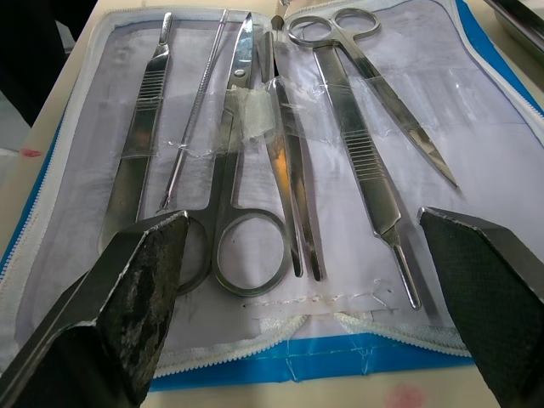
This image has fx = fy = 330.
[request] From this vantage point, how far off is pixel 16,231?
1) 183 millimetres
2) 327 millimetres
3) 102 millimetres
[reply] 3
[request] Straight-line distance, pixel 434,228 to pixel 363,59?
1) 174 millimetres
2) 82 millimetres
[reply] 2
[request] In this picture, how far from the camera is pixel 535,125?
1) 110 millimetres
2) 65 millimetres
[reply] 1
